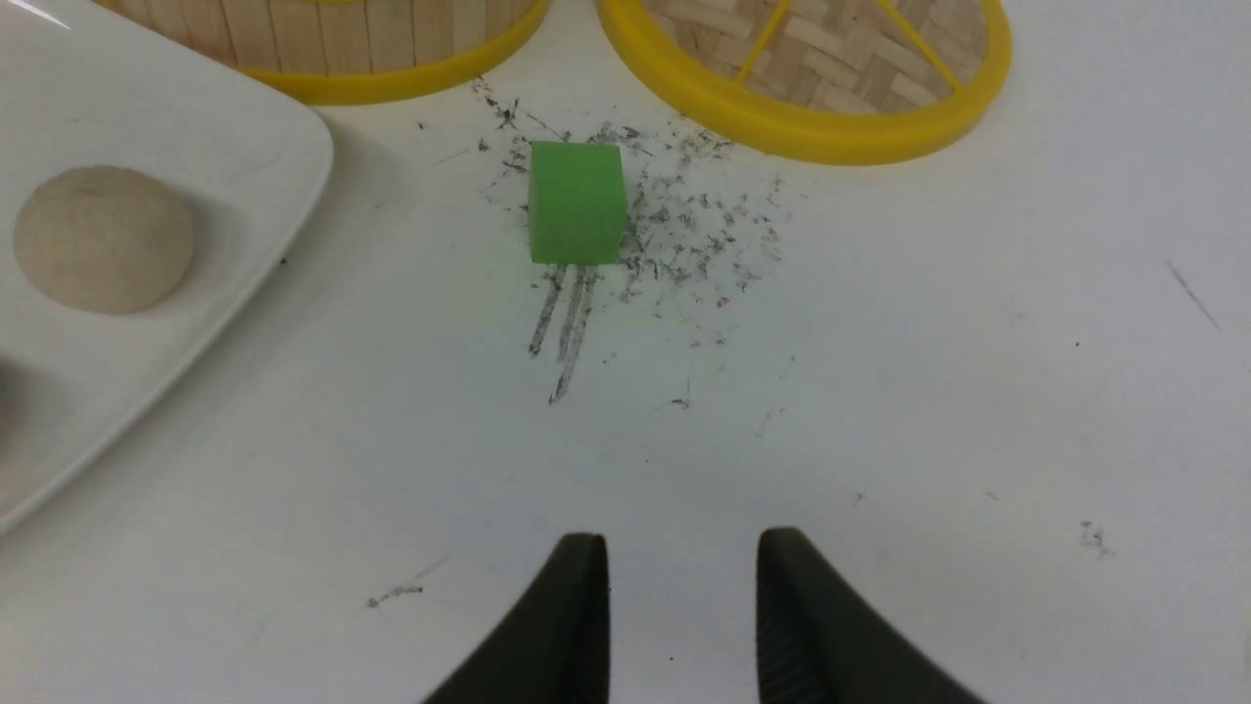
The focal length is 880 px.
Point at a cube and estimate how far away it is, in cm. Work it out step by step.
Pixel: (580, 201)
Endpoints: (578, 144), (578, 264)
Apparent size = 264 - 144 = 120 px
True size ≈ 4.7 cm
Depth = focal length · true size / apparent size = 880 · 4.7 / 120 = 34.5 cm
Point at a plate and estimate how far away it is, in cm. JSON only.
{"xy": [119, 101], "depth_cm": 35.5}
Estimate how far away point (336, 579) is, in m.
0.28
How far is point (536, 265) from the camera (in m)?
0.35
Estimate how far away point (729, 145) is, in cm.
41.1
